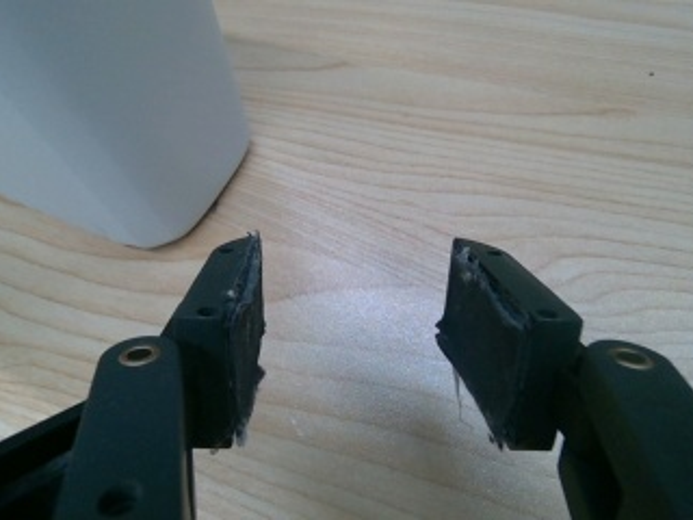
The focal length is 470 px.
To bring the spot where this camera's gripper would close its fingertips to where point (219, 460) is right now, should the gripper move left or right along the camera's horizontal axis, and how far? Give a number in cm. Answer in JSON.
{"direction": "left", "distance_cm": 3.7}

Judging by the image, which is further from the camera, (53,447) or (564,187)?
(564,187)

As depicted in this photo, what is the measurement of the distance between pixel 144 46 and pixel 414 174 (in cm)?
9.8

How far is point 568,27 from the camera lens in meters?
0.21

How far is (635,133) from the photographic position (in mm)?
175

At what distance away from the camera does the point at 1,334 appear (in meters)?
0.15

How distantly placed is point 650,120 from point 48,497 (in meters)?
0.21

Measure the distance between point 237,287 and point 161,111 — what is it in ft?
0.24

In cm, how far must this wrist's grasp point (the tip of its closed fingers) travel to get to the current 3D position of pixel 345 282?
4.0

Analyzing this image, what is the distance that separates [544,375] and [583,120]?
137mm

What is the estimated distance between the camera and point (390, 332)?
0.14 metres

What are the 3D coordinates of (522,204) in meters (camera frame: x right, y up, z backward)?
(0.059, 0.019, -0.163)

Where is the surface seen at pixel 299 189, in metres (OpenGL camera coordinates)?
(-0.017, 0.026, -0.174)

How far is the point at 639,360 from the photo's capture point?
0.232ft

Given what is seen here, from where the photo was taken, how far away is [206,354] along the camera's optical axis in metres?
0.07

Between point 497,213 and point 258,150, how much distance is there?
0.09 m

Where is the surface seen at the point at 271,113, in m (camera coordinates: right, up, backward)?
(-0.031, 0.061, -0.195)

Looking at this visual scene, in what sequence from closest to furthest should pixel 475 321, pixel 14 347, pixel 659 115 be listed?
pixel 475 321, pixel 14 347, pixel 659 115

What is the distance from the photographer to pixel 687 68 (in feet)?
0.62

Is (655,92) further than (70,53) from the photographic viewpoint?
Yes

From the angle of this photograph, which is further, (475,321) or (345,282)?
(345,282)

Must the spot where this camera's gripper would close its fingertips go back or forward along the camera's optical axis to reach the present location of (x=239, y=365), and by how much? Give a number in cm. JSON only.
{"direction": "back", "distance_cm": 3.5}

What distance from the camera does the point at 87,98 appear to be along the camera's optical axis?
109 mm

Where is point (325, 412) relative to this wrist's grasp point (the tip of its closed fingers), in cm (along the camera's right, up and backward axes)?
(-0.8, -3.7, -2.0)

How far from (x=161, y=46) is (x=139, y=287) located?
0.08m

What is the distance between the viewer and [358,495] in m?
0.12

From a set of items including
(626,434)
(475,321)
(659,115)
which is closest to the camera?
(626,434)
